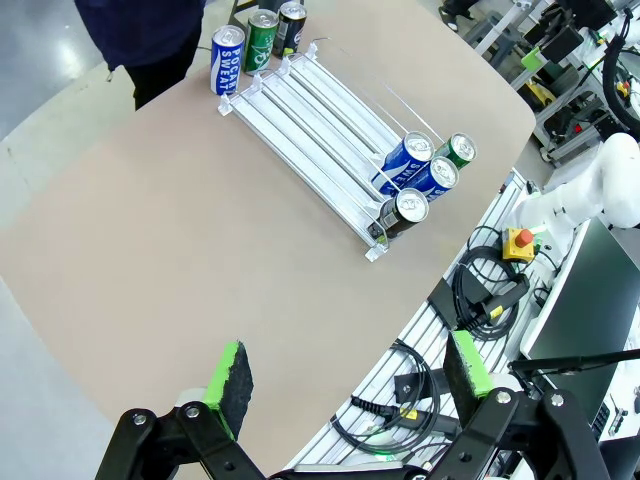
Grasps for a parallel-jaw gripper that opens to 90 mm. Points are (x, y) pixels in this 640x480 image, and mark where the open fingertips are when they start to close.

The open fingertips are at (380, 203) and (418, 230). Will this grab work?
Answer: Yes

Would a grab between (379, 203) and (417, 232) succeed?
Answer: Yes

